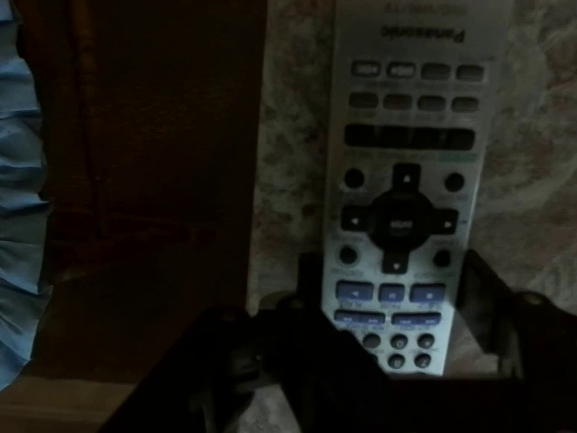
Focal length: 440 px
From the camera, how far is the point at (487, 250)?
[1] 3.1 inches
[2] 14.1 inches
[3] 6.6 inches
3
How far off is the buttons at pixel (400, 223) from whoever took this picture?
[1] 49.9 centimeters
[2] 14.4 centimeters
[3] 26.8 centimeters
2
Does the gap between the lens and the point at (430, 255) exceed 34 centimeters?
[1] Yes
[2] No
2
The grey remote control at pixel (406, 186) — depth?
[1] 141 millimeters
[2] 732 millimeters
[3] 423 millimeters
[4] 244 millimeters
1
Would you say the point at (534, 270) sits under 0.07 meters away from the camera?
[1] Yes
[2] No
2
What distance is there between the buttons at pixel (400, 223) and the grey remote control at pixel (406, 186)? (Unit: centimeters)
1.2 centimeters
